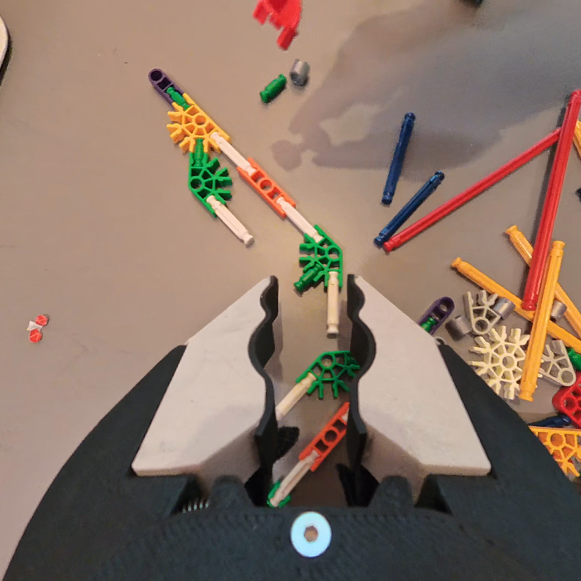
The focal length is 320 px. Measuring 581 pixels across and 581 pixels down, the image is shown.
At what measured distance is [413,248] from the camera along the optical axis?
0.582ft

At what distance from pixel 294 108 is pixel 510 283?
160mm

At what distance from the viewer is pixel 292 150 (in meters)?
0.192

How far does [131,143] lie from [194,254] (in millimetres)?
76

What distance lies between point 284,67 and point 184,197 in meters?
0.100

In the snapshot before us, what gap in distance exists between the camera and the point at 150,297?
0.181 m

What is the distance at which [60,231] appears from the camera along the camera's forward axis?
7.50 inches

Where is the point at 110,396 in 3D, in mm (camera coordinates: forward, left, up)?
(172, 93, -56)

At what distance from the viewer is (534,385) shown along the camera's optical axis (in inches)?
5.82

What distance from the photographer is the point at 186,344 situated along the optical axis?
9.5 cm

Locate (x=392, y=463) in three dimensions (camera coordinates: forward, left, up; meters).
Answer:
(0.062, -0.021, -0.036)

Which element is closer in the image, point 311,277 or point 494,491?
point 494,491

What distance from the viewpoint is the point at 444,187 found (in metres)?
0.183

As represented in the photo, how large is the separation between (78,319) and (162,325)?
0.045 meters

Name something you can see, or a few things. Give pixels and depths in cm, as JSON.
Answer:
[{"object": "short green peg", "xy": [272, 89], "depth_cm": 19.4}, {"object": "white rod", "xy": [298, 396], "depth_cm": 16.2}, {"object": "orange slotted connector", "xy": [326, 437], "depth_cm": 16.0}, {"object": "small grey sleeve", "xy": [299, 72], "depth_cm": 19.1}]

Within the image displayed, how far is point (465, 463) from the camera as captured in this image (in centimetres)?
5.8
